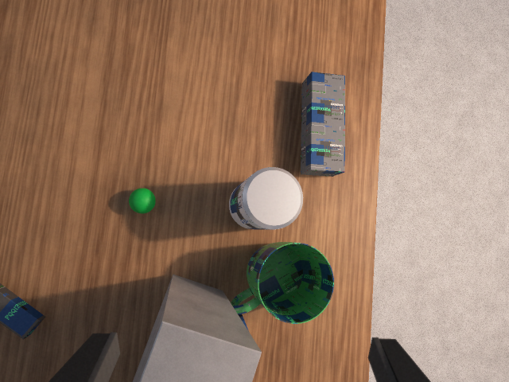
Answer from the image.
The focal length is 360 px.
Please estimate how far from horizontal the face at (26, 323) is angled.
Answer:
0 deg.
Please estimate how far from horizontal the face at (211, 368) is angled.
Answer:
0 deg.
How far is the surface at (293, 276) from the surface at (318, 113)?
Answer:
22.3 centimetres.
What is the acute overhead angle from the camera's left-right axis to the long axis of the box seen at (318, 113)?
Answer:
88 deg.
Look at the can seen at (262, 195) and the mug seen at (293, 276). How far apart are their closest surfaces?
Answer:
2.0 centimetres.
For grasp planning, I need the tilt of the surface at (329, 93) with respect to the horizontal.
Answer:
0 deg.
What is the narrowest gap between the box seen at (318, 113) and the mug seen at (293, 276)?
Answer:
9.8 centimetres.
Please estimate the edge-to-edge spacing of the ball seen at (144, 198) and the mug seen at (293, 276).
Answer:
14.1 centimetres.
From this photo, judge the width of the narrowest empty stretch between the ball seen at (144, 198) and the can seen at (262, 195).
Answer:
9.4 centimetres.
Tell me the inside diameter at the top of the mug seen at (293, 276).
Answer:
8.5 centimetres.
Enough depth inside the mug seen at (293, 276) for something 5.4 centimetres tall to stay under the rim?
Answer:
Yes.
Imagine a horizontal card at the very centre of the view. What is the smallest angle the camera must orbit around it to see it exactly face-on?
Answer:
13 deg.
